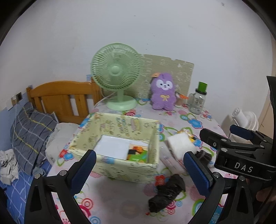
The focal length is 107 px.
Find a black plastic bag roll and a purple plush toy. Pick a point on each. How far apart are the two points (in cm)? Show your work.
Black plastic bag roll: pixel (165, 192), depth ≈ 18.0 cm
Purple plush toy: pixel (164, 91), depth ≈ 50.0 cm
Difference across the image ≈ 30.3 cm
Depth difference = 50.0 − 18.0 = 32.0 cm
Distance = √(difference across the image² + depth difference²) = √(30.3² + 32.0²) = 44.1 cm
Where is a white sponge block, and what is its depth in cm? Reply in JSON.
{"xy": [181, 144], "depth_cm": 28.3}
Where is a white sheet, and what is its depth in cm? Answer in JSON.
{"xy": [113, 146], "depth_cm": 30.2}
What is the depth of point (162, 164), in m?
0.269
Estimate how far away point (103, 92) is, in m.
0.626
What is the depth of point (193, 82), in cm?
55.8
